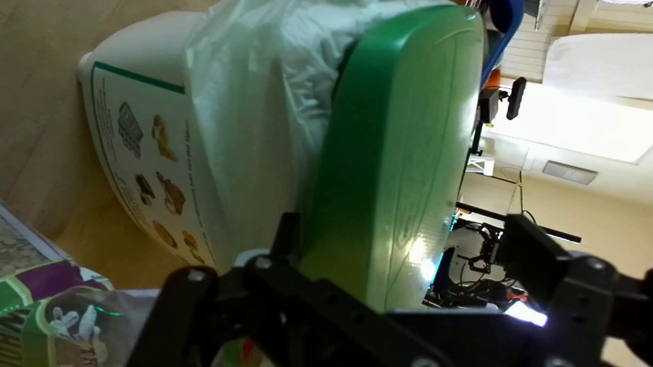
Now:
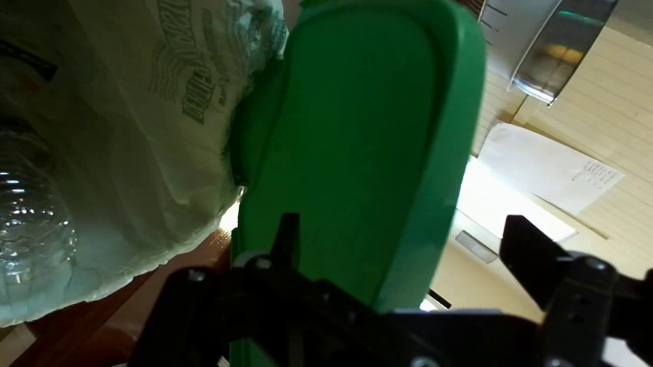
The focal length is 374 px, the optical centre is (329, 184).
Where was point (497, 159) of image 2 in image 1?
[564, 76]
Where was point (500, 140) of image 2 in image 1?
[562, 57]
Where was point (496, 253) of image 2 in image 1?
[592, 172]
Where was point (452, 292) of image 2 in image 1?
[558, 226]
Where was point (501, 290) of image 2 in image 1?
[611, 206]
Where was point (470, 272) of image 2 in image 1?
[570, 200]
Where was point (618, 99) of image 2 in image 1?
out of view
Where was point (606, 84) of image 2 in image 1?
out of view
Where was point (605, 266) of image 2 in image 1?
on the gripper
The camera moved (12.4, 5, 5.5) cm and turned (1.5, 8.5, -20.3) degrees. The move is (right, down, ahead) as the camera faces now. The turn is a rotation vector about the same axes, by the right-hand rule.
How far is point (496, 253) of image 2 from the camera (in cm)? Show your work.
In image 1: (592, 172)
Lens distortion: small
Corrected for the turn = (592, 172) rotated by (-1.5, -8.5, 20.3) degrees = (505, 257)
Parallax in x = 505 − 496 = 9 px, too small to triangulate
Depth ≈ 386.7 cm
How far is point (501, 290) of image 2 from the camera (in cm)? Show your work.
In image 1: (611, 206)
Lens distortion: small
Corrected for the turn = (611, 206) rotated by (-1.5, -8.5, 20.3) degrees = (510, 293)
Parallax in x = 510 − 501 = 9 px, too small to triangulate
Depth ≈ 408.9 cm
